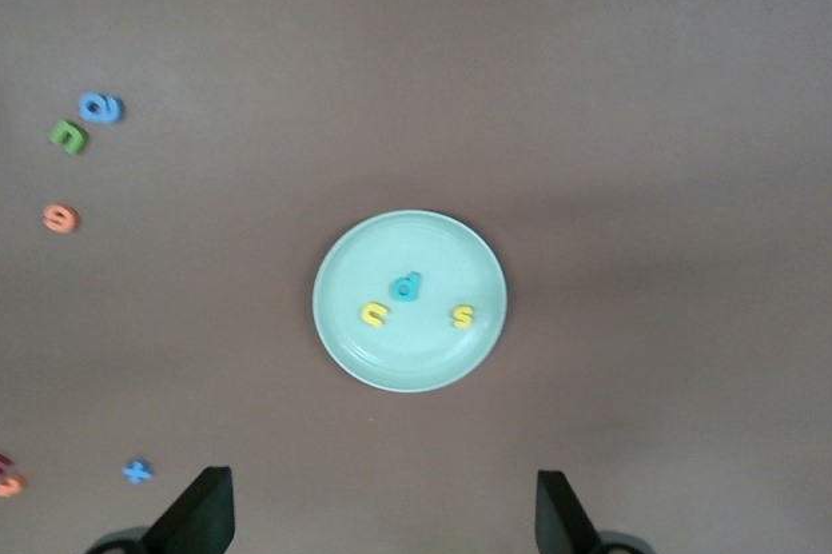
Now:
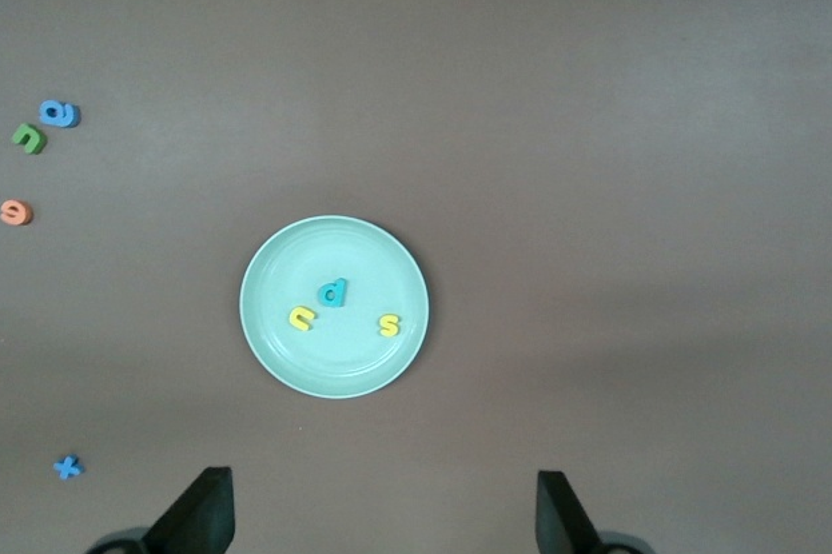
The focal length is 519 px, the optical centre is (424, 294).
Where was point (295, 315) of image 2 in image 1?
[368, 311]
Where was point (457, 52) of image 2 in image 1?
[535, 29]
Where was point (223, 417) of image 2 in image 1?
[294, 414]
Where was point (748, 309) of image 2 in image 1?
[811, 283]
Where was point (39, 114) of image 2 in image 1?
[79, 109]
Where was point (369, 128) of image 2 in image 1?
[441, 114]
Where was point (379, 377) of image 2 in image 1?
[455, 368]
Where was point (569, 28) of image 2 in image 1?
[653, 0]
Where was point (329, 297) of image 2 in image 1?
[402, 291]
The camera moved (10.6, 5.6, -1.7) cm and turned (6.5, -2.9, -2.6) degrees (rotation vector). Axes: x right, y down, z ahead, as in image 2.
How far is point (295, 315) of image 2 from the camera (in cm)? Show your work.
Match in image 1: (368, 311)
Lens distortion: small
Corrected for the turn = (368, 311) rotated by (-6.5, 2.9, 2.6) degrees = (392, 368)
Parallax in x = 392 − 295 = 97 px
Pixels from centre = 392 − 424 = -32 px
Depth = (focal length × move right − pixels from centre × move ahead) ÷ parallax = (519 × 10.6 − (-32) × (-1.7)) ÷ 97 = (5501.4 − 54.4) ÷ 97 = 5447 ÷ 97 = 56.2 cm
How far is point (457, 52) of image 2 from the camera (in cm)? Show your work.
Match in image 1: (535, 29)
Lens distortion: small
Corrected for the turn = (535, 29) rotated by (-6.5, 2.9, 2.6) degrees = (567, 102)
Parallax in x = 567 − 457 = 110 px
Pixels from centre = 567 − 424 = 143 px
Depth = (focal length × move right − pixels from centre × move ahead) ÷ parallax = (519 × 10.6 − 143 × (-1.7)) ÷ 110 = (5501.4 − (-243.1)) ÷ 110 = 5744.5 ÷ 110 = 52.2 cm
